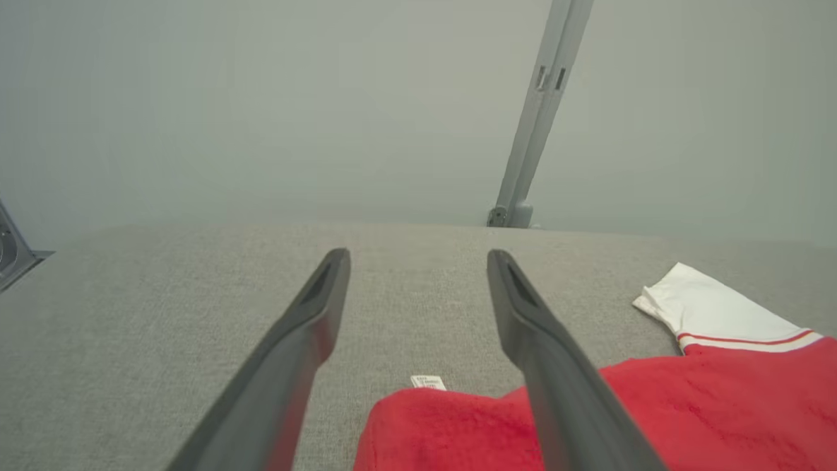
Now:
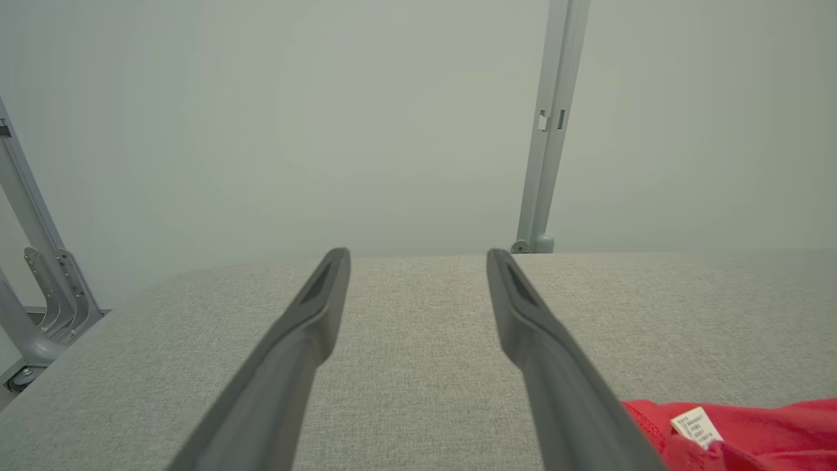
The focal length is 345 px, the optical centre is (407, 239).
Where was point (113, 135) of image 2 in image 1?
[31, 46]
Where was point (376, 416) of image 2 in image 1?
[346, 432]
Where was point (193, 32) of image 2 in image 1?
out of view
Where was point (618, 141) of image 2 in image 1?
[614, 110]
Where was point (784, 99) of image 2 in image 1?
[782, 85]
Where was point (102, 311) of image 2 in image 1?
[34, 252]
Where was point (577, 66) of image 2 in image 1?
[586, 19]
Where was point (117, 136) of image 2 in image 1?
[36, 48]
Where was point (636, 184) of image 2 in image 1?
[623, 157]
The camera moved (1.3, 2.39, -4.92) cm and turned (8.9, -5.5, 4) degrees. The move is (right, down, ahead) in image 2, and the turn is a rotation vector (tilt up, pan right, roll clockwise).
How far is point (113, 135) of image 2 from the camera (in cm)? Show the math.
In image 1: (31, 46)
Lens distortion: too large to triangulate
Depth: about 62.3 cm
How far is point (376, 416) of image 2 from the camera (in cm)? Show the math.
In image 1: (346, 432)
Lens distortion: small
Corrected for the turn = (346, 432) rotated by (-8.9, 5.5, -4) degrees = (392, 510)
Shift in y = 510 - 416 = 94 px
Pixels from centre = 510 - 239 = 271 px
Depth = (focal length * move down - pixels from centre * move ahead) / shift = (345 * 2.39 - 271 * (-4.92)) / 94 = (824.55 - (-1333.32)) / 94 = 2157.87 / 94 = 23.0 cm
